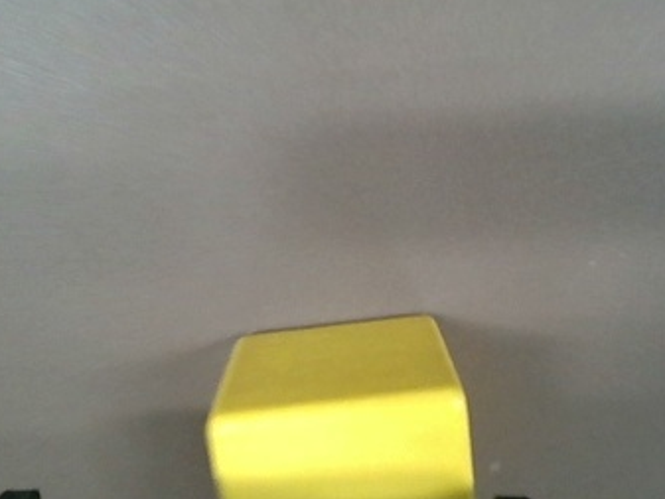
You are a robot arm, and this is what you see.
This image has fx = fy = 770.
<question>Pixel (4, 139) is how far from the camera? Use a full sentence.</question>
<answer>In camera coordinates, pixel (4, 139) has a depth of 0.187m.</answer>
<question>Pixel (320, 247) is how far from the camera? Use a full sentence.</question>
<answer>In camera coordinates, pixel (320, 247) has a depth of 0.190m.</answer>
<question>The small yellow cube at (344, 496) is how far from the camera? Use a full sentence.</question>
<answer>In camera coordinates, the small yellow cube at (344, 496) has a depth of 0.151m.</answer>
<question>Pixel (464, 267) is how far from the camera? Use a full sentence.</question>
<answer>In camera coordinates, pixel (464, 267) has a depth of 0.189m.</answer>
<question>Pixel (164, 56) is how far from the camera? Use a full sentence.</question>
<answer>In camera coordinates, pixel (164, 56) has a depth of 0.181m.</answer>
<question>Pixel (168, 225) is how far from the camera? Use a full sentence.</question>
<answer>In camera coordinates, pixel (168, 225) has a depth of 0.190m.</answer>
<question>So how far away from us is pixel (630, 117) in this picture? Use a full sentence.</question>
<answer>The depth of pixel (630, 117) is 0.180m.</answer>
<question>What is the distance between the camera and pixel (318, 225)? Use a full sentence.</question>
<answer>Measured from the camera, pixel (318, 225) is 0.188m away.</answer>
